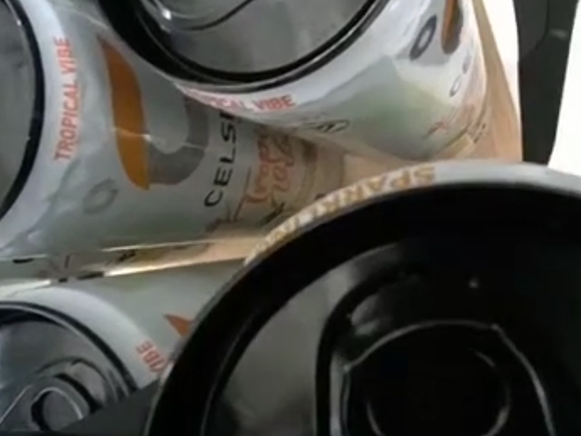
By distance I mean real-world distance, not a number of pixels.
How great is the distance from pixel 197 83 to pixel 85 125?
0.094ft

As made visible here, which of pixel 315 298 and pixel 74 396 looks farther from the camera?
pixel 74 396

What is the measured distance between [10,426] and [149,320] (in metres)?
0.029

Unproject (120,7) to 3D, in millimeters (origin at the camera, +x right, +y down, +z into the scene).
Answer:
(-26, -32, 90)

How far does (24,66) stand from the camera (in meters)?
0.098

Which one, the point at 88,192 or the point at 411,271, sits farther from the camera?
the point at 88,192

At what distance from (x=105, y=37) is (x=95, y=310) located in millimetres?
51

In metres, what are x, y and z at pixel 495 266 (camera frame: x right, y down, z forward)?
(0.025, 0.006, 0.064)

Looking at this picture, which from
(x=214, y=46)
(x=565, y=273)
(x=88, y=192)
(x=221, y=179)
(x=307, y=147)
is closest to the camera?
(x=565, y=273)

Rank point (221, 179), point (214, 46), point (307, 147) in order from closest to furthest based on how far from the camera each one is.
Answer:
point (214, 46), point (221, 179), point (307, 147)

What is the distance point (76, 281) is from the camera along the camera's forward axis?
107 mm

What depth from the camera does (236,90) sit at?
83 mm

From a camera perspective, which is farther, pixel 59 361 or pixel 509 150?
pixel 509 150

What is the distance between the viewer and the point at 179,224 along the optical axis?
0.462ft

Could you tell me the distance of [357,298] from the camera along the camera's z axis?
0.222 ft

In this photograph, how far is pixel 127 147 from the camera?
0.112 meters

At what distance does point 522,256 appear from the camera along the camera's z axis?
6.3 centimetres

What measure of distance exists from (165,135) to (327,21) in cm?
5.4

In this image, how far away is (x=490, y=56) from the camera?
0.212 m

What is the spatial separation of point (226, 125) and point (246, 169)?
0.052ft

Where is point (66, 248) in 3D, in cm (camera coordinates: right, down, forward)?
(-4.3, 0.6, 11.6)

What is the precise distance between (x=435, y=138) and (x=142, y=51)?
80 millimetres

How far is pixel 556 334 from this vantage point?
0.201 ft
